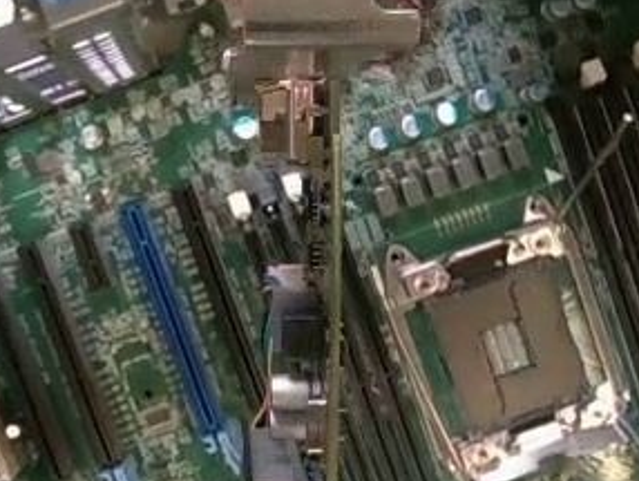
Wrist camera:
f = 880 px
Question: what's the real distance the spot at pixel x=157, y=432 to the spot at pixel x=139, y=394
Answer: Around 16 mm.

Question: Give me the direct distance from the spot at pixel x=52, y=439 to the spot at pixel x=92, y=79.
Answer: Around 135 mm.

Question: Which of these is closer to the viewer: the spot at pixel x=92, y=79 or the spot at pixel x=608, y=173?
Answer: The spot at pixel x=92, y=79.

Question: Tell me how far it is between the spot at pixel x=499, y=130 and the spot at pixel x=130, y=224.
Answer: Around 142 mm.

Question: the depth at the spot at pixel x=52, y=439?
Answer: Around 320 mm.

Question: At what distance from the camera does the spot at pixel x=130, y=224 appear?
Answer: Around 322 mm.

